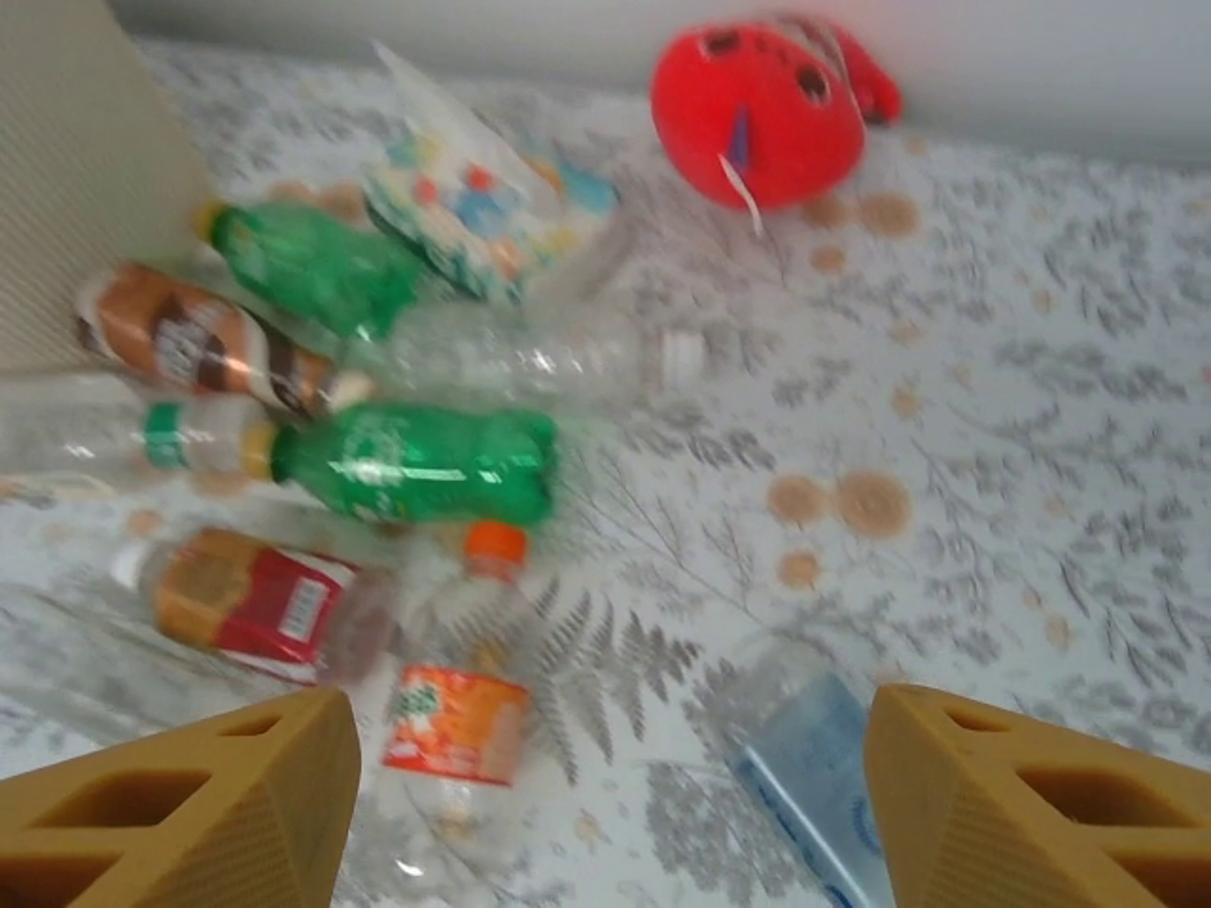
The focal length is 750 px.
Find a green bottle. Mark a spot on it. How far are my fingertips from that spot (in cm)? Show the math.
Where the fingertips would meet: at (612, 724), depth ≈ 9.4 cm
Green bottle: at (381, 462), depth ≈ 35.4 cm
Forward = object depth − fingertip depth = 35.4 − 9.4 = 26.0 cm
Right of the fingertips ≈ -10.8 cm
Down from the fingertips ≈ -2.9 cm
Straight-line distance = √(forward² + right² + down²) = √(26.0² + (-10.8)² + (-2.9)²) = 28.3 cm
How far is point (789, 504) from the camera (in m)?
0.400
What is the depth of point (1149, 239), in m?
0.463
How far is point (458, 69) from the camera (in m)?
0.583
